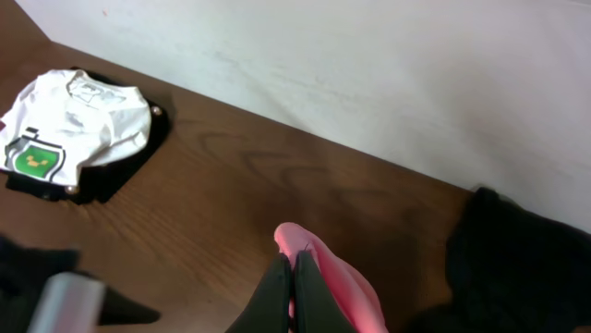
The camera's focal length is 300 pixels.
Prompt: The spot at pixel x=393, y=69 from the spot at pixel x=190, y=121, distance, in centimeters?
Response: 45.6

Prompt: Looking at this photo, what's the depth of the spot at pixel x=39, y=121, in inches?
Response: 22.7

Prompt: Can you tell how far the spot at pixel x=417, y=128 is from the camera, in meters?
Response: 0.481

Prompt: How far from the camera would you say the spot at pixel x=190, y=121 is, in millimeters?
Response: 676

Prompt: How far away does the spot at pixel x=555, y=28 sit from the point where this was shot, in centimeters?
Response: 28.9

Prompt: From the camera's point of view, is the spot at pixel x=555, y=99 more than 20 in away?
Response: No.

